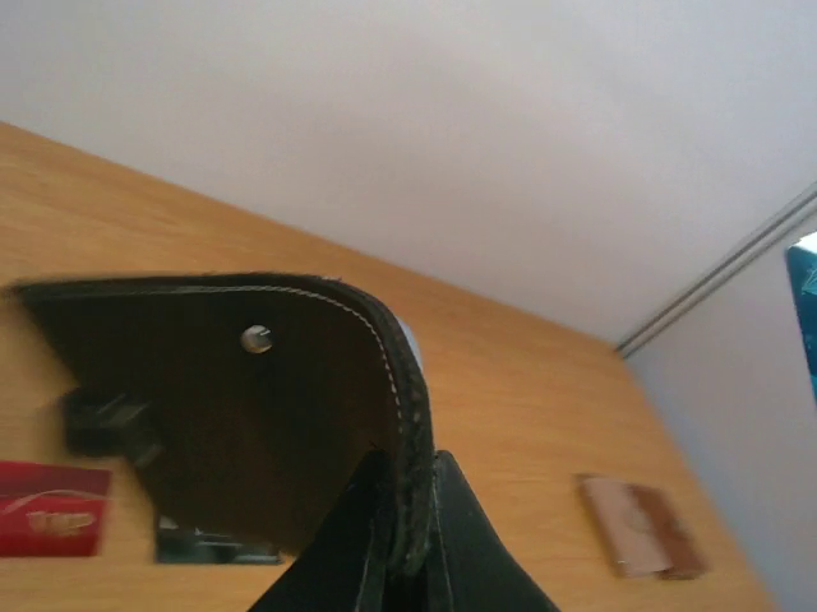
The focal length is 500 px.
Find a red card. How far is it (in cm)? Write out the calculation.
Pixel: (52, 504)
Edges: (55, 466), (55, 555)
Size in pixels = 555 - 466 = 89 px
Real size: about 5.2 cm
Distance = focal length * real size / size in pixels = 500 * 5.2 / 89 = 29.2 cm
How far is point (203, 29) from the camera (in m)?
0.456
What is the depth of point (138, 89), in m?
0.481
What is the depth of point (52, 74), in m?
0.458
